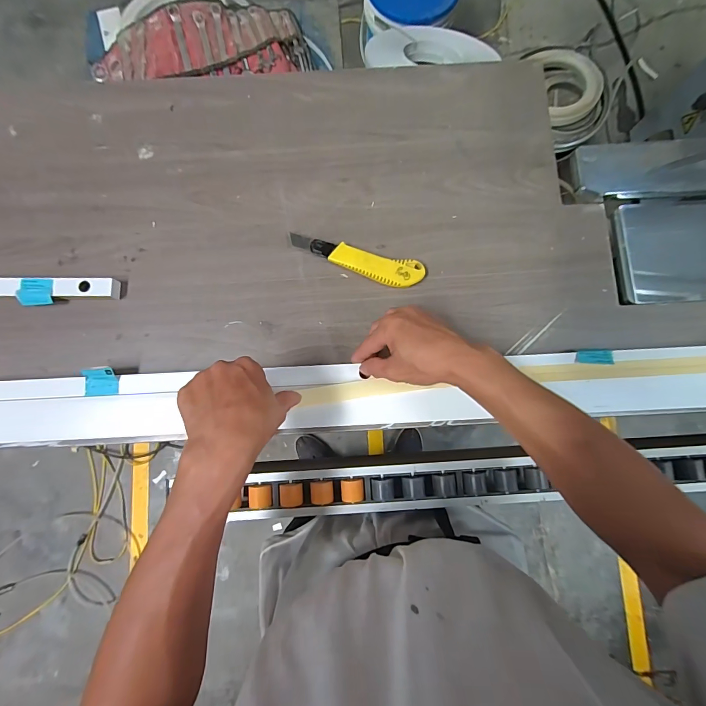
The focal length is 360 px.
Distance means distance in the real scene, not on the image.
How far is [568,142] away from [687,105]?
15.49 inches

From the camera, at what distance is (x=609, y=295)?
0.462 metres

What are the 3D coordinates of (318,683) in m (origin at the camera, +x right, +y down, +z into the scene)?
(-0.022, 0.215, 0.235)

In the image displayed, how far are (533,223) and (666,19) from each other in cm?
182.9

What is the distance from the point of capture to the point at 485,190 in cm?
47.9

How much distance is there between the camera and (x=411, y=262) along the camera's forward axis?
454 mm

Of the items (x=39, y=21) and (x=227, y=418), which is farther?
(x=39, y=21)

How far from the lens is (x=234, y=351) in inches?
17.80

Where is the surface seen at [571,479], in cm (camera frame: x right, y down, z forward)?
(18.3, 10.6, 30.2)

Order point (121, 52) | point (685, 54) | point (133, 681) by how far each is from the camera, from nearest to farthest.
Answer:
point (133, 681)
point (121, 52)
point (685, 54)

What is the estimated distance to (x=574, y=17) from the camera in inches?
58.57

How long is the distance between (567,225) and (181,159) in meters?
0.523

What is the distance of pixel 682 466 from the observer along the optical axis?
44.9cm

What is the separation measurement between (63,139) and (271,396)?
1.591 feet

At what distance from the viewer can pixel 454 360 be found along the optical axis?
1.105ft

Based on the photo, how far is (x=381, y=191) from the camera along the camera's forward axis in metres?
0.482

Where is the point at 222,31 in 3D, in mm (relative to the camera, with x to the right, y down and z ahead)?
(-271, -665, 748)

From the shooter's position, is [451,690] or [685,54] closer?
[451,690]

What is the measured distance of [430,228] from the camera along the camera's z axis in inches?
18.79

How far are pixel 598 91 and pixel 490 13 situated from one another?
36.41 inches

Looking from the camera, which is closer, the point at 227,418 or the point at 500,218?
the point at 227,418

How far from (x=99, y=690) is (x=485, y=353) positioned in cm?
37.8

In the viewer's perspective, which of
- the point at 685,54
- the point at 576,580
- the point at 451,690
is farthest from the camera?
the point at 685,54
